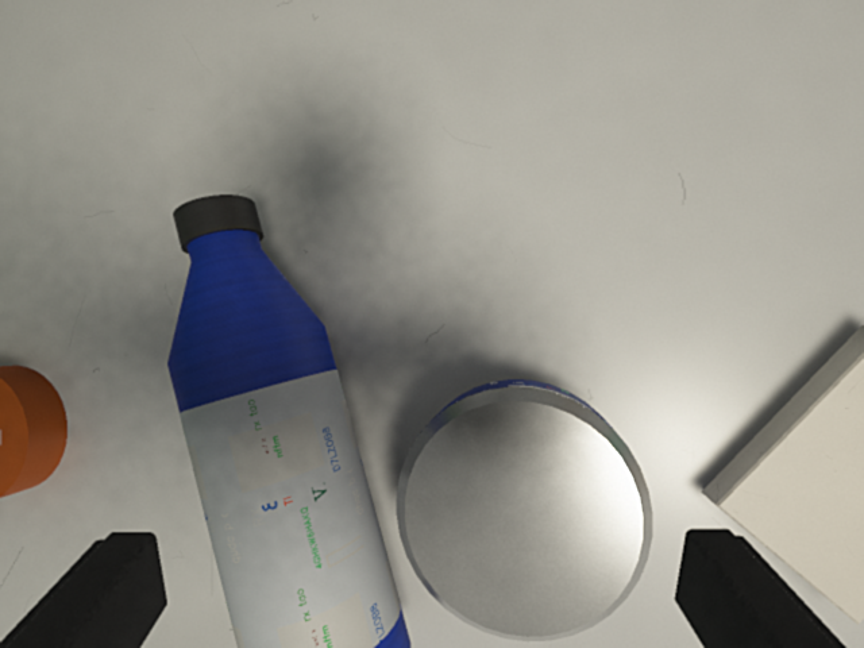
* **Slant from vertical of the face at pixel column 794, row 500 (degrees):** 90
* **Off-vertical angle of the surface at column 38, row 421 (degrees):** 0
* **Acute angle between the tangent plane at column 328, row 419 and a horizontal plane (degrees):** 71
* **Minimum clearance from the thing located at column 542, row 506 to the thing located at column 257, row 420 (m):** 0.01
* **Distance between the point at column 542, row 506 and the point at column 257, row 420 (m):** 0.10
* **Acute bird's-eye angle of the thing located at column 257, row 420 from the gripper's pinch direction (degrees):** 74
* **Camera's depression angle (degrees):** 79
